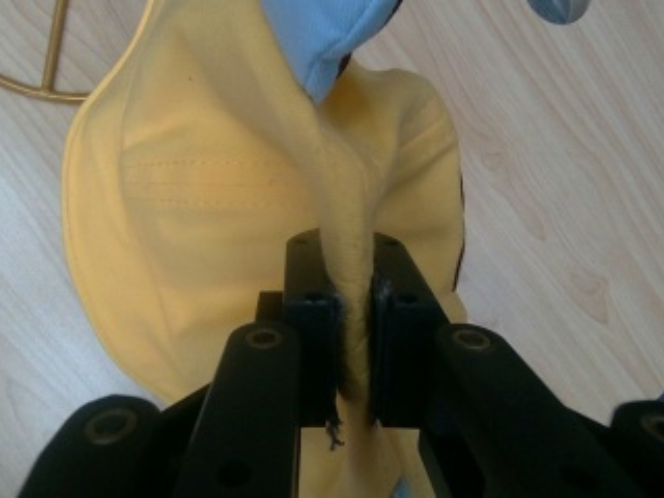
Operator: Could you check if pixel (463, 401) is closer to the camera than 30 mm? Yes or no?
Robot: No
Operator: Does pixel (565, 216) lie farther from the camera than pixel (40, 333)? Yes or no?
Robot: Yes
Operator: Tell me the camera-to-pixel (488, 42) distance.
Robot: 283 mm, roughly.
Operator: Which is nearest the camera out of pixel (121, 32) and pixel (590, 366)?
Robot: Pixel (121, 32) is nearer the lens.
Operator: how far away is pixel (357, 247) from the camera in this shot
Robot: Approximately 90 mm.
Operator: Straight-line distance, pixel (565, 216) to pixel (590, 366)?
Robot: Straight line: 94 mm.
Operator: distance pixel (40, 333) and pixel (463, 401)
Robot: Best guess: 219 mm.
